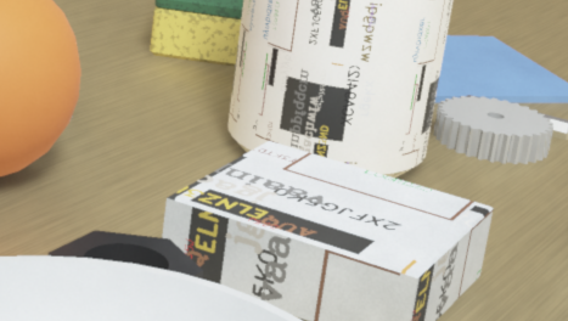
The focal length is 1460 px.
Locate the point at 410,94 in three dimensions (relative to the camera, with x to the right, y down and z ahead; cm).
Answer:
(4.8, -2.5, 54.8)

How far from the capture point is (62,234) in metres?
0.482

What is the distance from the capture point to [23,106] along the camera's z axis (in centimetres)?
48.1

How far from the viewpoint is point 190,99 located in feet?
2.057

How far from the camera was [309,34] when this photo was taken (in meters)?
0.533

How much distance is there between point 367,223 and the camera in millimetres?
456

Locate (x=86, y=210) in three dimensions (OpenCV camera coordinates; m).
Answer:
(-0.067, 0.017, 0.502)

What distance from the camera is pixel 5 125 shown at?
0.480m

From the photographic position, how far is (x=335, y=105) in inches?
21.25

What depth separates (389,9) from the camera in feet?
1.734

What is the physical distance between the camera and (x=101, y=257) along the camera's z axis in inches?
16.96

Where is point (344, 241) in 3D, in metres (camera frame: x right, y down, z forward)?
(0.018, 0.024, 0.440)
